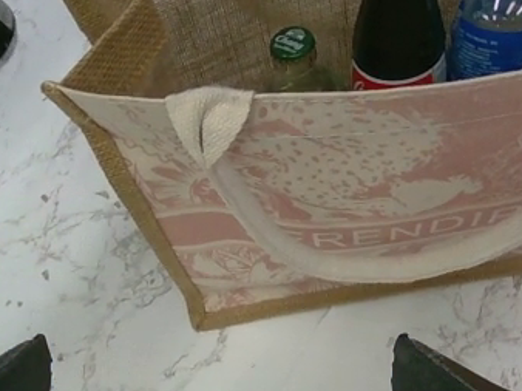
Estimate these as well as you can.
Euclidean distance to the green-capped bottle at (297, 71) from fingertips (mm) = 261
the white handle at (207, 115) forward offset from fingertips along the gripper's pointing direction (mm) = 124
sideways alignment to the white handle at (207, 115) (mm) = 5 to the left
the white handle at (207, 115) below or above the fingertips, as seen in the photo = above
